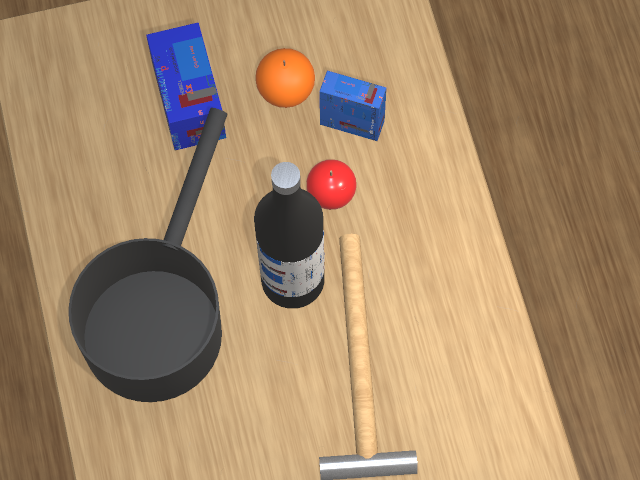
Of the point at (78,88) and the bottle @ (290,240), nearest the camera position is the bottle @ (290,240).
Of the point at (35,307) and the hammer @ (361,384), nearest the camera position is the hammer @ (361,384).
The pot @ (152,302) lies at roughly 2.0 m from the camera.
